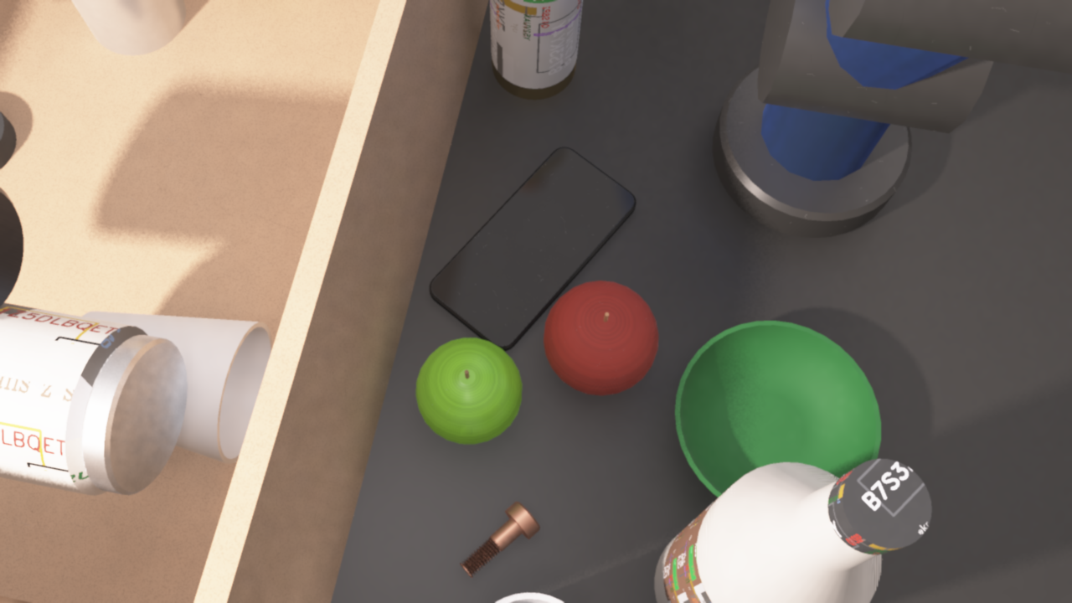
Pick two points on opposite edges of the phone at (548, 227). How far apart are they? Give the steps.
Physical size: about 14.8 cm
Edge pixels: (463, 324), (600, 170)
Size in pixels = sqrt((600 - 463)^2 + (324 - 170)^2) = 206 px
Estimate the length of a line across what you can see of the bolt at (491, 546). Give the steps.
Physical size: about 5.1 cm
Edge pixels: (465, 570), (529, 513)
Size in pixels = sqrt((529 - 465)^2 + (570 - 513)^2) = 86 px
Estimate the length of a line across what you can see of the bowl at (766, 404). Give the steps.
Physical size: about 12.4 cm
Edge pixels: (675, 419), (871, 387)
Size in pixels = sqrt((871 - 675)^2 + (419 - 387)^2) = 199 px
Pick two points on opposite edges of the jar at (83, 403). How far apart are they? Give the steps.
Physical size: about 8.7 cm
Edge pixels: (68, 491), (99, 320)
Size in pixels = sqrt((99 - 68)^2 + (491 - 320)^2) = 174 px
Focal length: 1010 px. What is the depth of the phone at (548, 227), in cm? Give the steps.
Depth = focal length * physical size / size in pixels = 1010 * 14.8 / 206 = 72.6 cm
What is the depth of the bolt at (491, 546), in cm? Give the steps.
Depth = focal length * physical size / size in pixels = 1010 * 5.1 / 86 = 59.9 cm
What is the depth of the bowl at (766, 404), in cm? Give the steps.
Depth = focal length * physical size / size in pixels = 1010 * 12.4 / 199 = 62.9 cm
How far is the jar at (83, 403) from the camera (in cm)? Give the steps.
Depth = focal length * physical size / size in pixels = 1010 * 8.7 / 174 = 50.5 cm
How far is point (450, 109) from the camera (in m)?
0.69
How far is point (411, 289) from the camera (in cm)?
67.9
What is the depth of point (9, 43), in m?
0.74
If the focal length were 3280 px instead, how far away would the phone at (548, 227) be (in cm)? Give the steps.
Depth = focal length * physical size / size in pixels = 3280 * 14.8 / 206 = 235.7 cm
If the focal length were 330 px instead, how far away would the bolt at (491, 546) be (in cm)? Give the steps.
Depth = focal length * physical size / size in pixels = 330 * 5.1 / 86 = 19.6 cm
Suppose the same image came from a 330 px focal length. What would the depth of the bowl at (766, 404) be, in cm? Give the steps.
Depth = focal length * physical size / size in pixels = 330 * 12.4 / 199 = 20.6 cm
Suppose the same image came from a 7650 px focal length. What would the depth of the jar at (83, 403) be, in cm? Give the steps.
Depth = focal length * physical size / size in pixels = 7650 * 8.7 / 174 = 382.5 cm
